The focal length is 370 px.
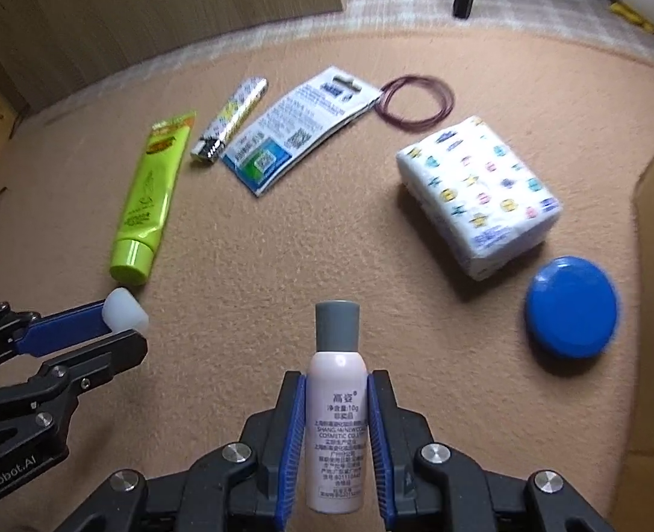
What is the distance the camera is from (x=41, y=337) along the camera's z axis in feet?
0.469

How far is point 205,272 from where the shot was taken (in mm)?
220

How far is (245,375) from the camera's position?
0.616 feet

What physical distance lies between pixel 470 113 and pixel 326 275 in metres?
0.141

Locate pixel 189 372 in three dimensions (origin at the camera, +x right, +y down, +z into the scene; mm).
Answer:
(-79, 60, 197)

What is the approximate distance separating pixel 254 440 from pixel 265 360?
0.102m

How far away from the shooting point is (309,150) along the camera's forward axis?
0.231 meters

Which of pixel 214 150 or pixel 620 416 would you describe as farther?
pixel 214 150

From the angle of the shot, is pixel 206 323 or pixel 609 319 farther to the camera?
pixel 206 323

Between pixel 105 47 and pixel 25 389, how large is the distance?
45.7cm

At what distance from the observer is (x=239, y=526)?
6.3 centimetres

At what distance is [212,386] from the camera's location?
190mm

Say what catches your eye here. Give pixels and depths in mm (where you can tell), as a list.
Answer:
- hair band [415, 102]
- printed packet [300, 128]: 235 mm
- green tube [150, 197]: 244 mm
- lighter [231, 119]: 258 mm
- tissue pack [478, 194]: 161 mm
- grey cap [337, 326]: 119 mm

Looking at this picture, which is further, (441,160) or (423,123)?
(423,123)

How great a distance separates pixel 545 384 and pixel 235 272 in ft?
0.581

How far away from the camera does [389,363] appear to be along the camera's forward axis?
171 millimetres

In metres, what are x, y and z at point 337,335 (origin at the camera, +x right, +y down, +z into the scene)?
(0.003, 0.022, 0.118)

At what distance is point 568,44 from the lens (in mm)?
224
